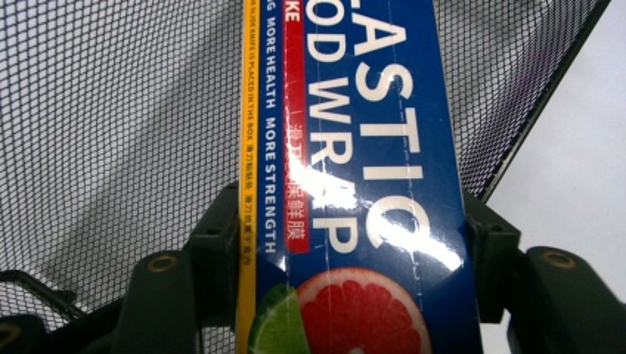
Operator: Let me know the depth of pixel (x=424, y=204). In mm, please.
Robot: 71
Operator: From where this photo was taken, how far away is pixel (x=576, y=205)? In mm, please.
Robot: 179
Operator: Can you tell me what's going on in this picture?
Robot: A dark two-sided gripper is around a blue box of plastic food wrap, with black mesh behind it.
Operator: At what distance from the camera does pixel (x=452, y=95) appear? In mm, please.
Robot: 185
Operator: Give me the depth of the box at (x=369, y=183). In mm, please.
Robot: 72
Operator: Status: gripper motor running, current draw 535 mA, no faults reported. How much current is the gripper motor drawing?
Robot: 535 mA
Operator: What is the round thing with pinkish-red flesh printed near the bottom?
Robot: It's a picture of a cut citrus fruit that looks like a grapefruit.
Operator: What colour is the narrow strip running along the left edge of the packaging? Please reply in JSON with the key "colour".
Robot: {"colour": "yellow"}
